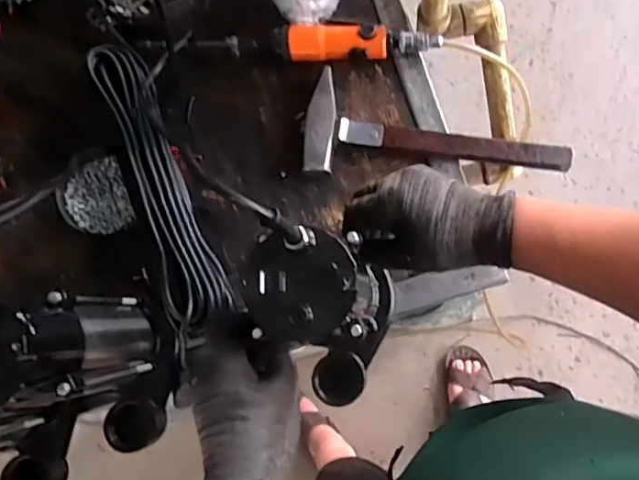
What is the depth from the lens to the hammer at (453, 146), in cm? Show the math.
Edge pixels: (304, 149), (572, 151)
Real span parallel to the image plane: about 31.4 cm
Span in the image = sqrt((572 - 304)^2 + (151 - 149)^2) = 268 px
Focal length: about 550 px
Depth = focal length * real span / span in the image = 550 * 31.4 / 268 = 64.4 cm
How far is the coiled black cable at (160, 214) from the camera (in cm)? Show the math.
Edge pixels: (113, 45), (209, 323)
Real span parallel to the image plane: about 32.9 cm
Span in the image = sqrt((209 - 113)^2 + (323 - 45)^2) = 294 px
Depth = focal length * real span / span in the image = 550 * 32.9 / 294 = 61.5 cm
